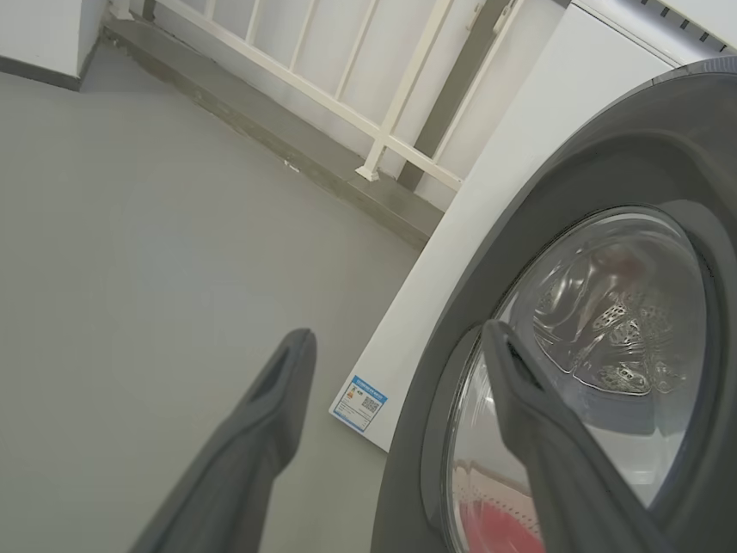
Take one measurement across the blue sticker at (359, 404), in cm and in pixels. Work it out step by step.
Physical size ≈ 6.8 cm
Edges: (340, 391), (375, 416)
Apparent size = √((375 - 340)² + (416 - 391)²) = 43 px
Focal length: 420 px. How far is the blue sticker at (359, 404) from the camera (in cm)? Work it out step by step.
Depth = focal length · physical size / apparent size = 420 · 6.8 / 43 = 66.4 cm
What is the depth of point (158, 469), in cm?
51.8
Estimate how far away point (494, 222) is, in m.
0.467
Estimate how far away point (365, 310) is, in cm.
94.5
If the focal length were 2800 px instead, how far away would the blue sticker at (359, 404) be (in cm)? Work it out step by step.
Depth = focal length · physical size / apparent size = 2800 · 6.8 / 43 = 442.8 cm
